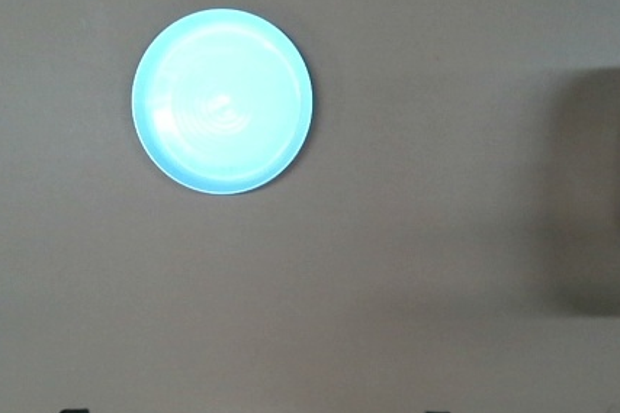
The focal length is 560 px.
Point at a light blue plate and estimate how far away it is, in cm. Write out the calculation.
Pixel: (221, 86)
Opposite edges: (222, 9), (222, 193)
Span in the image = 193 - 9 = 184 px
Real span ~ 18.5 cm
Depth = focal length * real span / span in the image = 560 * 18.5 / 184 = 56.3 cm
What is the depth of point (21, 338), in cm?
63.0
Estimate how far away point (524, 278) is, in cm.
59.1
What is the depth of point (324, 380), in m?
0.616
